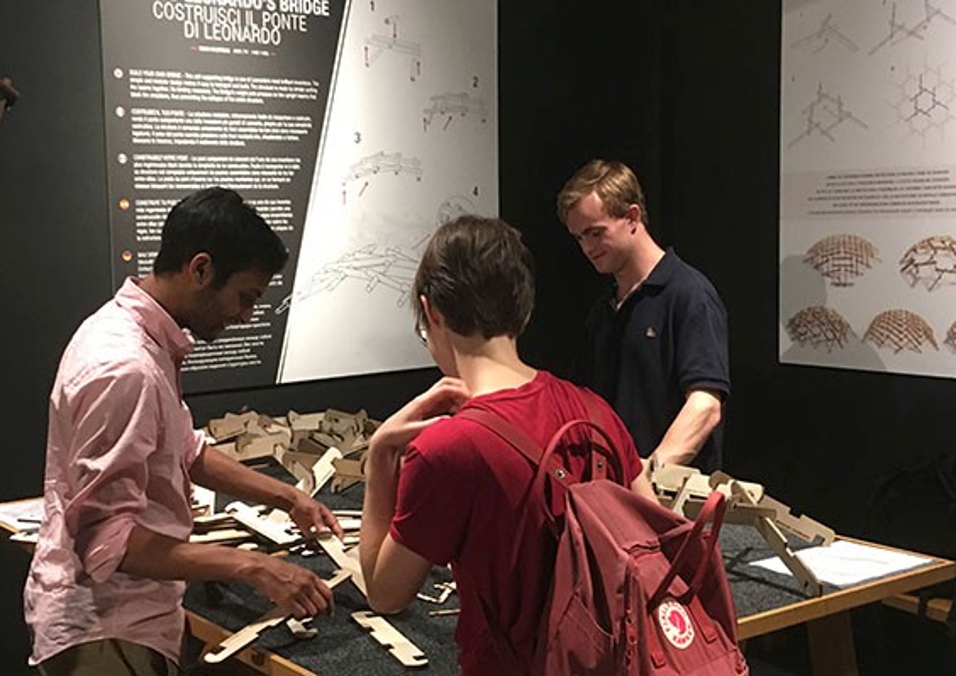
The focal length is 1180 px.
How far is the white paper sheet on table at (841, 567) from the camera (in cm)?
255.1
